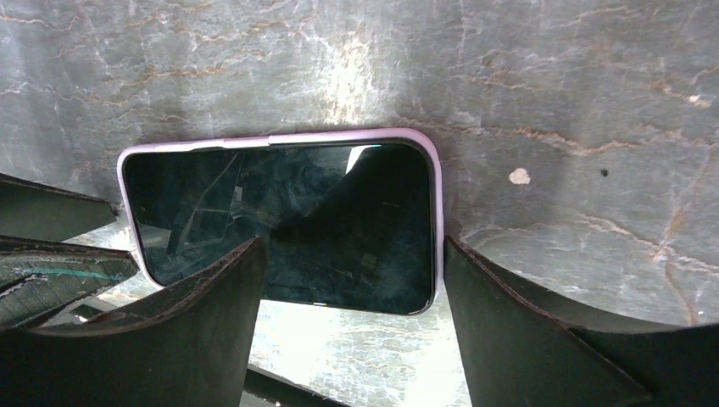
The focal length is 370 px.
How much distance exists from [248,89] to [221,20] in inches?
1.10

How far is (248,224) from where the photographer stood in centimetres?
16.6

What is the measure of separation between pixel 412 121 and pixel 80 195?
172 mm

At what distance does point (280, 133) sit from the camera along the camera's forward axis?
0.513 ft

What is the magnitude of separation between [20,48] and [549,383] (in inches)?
10.17

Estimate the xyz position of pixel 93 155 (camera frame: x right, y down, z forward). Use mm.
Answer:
(-140, -26, 192)

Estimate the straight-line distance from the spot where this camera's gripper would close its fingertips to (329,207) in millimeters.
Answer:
19

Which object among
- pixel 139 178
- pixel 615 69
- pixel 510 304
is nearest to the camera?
pixel 510 304

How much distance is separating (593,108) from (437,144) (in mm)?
52

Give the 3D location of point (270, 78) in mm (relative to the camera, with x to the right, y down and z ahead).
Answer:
(-36, -51, 149)

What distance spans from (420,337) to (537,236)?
72 millimetres

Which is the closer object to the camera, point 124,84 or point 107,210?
point 124,84

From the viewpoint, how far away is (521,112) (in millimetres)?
127

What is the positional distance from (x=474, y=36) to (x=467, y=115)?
0.087 feet

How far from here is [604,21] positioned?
112 millimetres

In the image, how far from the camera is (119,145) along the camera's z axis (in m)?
0.185

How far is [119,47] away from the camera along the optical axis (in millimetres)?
164

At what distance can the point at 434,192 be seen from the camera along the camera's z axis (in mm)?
138

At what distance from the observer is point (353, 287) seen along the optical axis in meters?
0.161

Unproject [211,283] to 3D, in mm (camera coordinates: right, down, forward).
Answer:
(-39, 21, 96)

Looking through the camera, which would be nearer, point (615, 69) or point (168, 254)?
point (615, 69)

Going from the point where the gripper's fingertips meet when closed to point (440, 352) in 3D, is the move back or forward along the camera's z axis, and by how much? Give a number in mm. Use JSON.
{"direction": "forward", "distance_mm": 23}

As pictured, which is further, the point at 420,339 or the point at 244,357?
the point at 420,339

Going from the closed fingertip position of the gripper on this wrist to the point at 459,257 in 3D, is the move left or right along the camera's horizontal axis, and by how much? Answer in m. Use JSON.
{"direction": "right", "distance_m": 0.036}

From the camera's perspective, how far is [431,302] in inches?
6.06

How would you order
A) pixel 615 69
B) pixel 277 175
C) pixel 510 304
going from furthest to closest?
pixel 277 175 > pixel 615 69 > pixel 510 304

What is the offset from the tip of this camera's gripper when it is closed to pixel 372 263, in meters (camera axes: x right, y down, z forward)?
(0.008, 0.007, 0.004)
